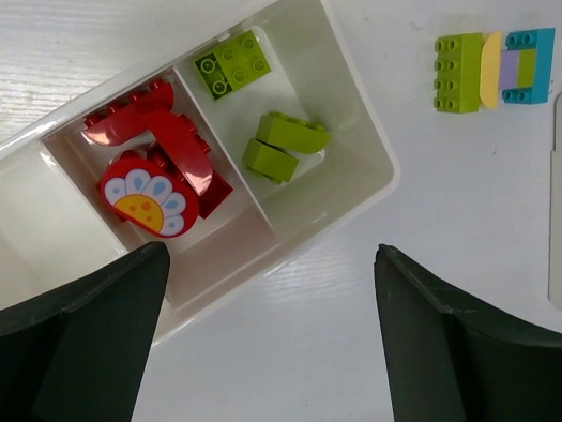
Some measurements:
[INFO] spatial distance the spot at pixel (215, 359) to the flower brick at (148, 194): 19 cm.
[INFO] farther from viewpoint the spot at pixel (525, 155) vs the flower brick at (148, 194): The spot at pixel (525, 155).
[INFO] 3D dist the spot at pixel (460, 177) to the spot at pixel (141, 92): 30 cm.
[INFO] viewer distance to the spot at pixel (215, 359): 38 cm.
